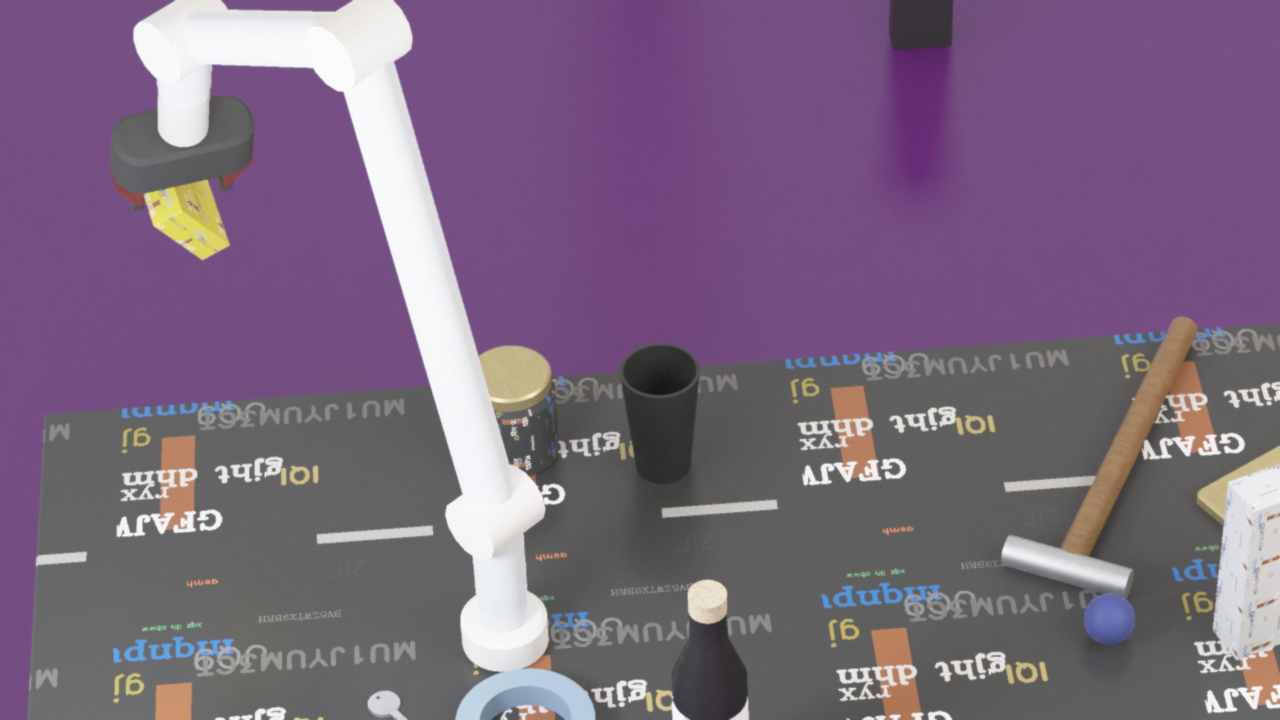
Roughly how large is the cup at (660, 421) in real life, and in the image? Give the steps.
Physical size ≈ 12.5 cm
Endpoints: (660, 343), (660, 483)
Apparent size = 483 − 343 = 140 px
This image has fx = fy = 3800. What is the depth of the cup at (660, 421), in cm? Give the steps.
Depth = focal length × physical size ÷ apparent size = 3800 × 12.5 ÷ 140 = 339.3 cm
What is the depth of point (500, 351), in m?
3.344
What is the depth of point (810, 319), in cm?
463.3
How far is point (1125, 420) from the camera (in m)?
3.365
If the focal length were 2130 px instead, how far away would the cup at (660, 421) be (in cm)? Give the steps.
Depth = focal length × physical size ÷ apparent size = 2130 × 12.5 ÷ 140 = 190.2 cm
